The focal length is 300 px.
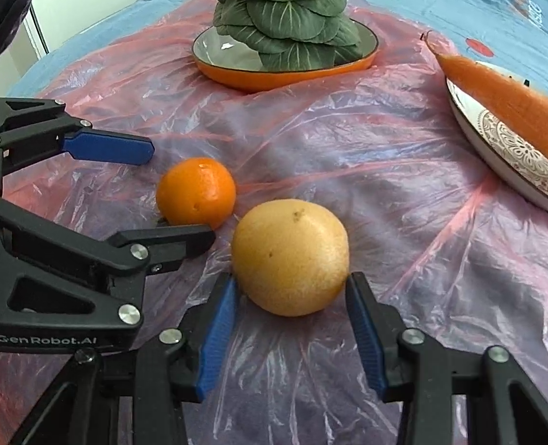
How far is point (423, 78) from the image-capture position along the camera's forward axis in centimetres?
18.8

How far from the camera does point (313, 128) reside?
17.0cm

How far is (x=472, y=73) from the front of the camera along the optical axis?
0.533ft

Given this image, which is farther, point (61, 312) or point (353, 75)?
point (353, 75)

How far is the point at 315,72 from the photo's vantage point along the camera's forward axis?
18.7 cm

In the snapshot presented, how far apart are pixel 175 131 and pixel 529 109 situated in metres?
0.25

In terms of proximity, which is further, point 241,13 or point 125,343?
point 241,13

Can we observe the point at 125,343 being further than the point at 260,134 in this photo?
No

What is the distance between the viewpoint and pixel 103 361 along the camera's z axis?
0.07 metres

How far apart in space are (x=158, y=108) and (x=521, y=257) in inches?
9.88

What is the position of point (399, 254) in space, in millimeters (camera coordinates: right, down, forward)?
(58, 15, 128)

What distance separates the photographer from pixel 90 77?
24.3 cm

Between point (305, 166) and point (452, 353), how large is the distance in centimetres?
12.0

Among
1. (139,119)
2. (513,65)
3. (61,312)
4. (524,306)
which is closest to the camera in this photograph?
(61,312)

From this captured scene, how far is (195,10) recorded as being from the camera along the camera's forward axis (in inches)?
12.26

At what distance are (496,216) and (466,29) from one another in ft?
1.13

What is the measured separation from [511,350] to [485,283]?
36mm

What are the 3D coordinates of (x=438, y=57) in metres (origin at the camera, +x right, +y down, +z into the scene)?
(0.127, -0.127, 0.179)

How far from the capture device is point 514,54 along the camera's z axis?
264mm

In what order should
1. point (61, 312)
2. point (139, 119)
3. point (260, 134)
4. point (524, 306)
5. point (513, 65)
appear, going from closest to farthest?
1. point (61, 312)
2. point (524, 306)
3. point (260, 134)
4. point (139, 119)
5. point (513, 65)

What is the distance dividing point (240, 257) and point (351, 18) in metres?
0.28

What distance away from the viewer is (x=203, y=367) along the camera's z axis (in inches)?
2.67

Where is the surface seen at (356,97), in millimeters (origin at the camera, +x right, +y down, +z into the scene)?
(54, -82, 180)
